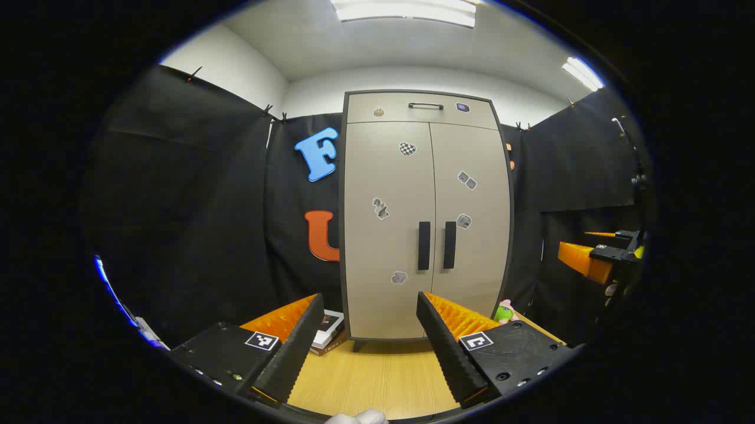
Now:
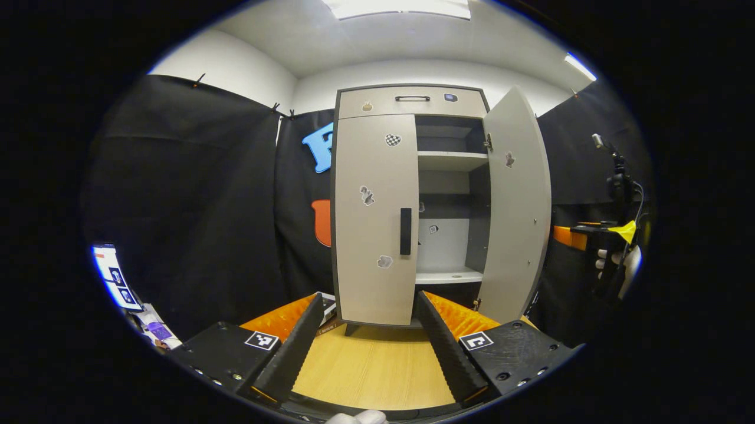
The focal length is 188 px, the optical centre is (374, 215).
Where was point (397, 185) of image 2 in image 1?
[411, 197]
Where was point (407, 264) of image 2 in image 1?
[423, 280]
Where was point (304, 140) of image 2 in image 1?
[297, 146]
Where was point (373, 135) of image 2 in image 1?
[386, 143]
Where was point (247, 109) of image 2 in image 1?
[240, 109]
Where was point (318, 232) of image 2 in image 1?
[313, 245]
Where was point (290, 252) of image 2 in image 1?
[282, 266]
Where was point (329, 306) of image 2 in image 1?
[333, 322]
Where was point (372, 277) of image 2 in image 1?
[385, 294]
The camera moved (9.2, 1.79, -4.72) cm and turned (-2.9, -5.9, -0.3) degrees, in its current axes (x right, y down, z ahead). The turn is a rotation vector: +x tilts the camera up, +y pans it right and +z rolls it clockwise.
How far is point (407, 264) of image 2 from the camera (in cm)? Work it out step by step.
In image 1: (423, 280)
Lens distortion: too large to triangulate
Estimated depth ~ 54.9 cm
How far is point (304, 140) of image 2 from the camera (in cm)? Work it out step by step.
In image 1: (297, 146)
Lens distortion: too large to triangulate
Estimated depth ~ 105.1 cm
